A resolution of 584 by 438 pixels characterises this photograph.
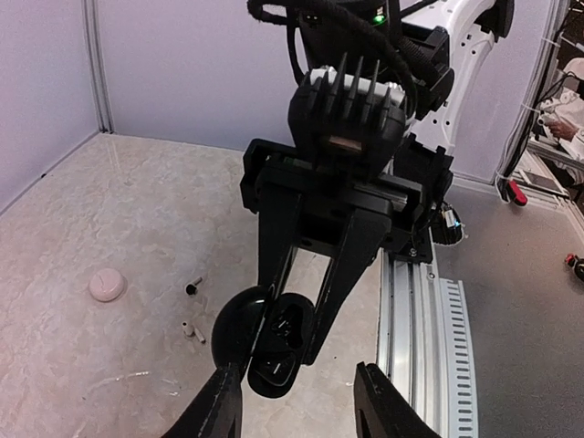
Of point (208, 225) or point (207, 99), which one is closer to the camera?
point (208, 225)

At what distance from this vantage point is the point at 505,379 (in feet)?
1.006

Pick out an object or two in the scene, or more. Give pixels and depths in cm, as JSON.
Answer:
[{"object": "black earbud", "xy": [192, 286], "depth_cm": 38.9}, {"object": "pale earbud", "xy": [190, 329], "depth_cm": 34.2}, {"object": "tiny green light", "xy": [377, 18], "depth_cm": 15.4}, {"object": "round puck", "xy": [107, 286], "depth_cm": 36.2}]

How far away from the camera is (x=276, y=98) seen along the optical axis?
2.168 feet

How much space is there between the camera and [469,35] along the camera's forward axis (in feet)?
1.071

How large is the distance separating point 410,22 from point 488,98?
0.443 metres

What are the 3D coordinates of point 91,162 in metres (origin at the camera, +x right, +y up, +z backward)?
(-0.443, 0.125, -0.608)

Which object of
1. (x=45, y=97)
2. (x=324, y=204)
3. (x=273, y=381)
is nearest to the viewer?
(x=273, y=381)

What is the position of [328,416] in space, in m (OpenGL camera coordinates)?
(0.036, -0.200, -0.285)

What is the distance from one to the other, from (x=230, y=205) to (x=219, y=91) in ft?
1.015

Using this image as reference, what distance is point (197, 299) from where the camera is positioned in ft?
1.254

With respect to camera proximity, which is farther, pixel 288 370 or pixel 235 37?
pixel 235 37

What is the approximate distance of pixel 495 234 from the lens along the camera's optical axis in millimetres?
519

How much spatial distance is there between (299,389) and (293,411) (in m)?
0.026

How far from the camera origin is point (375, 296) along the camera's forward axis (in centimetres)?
40.8

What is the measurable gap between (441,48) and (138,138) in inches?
27.04

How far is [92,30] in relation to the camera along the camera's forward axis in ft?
1.956

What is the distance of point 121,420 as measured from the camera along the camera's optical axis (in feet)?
0.831
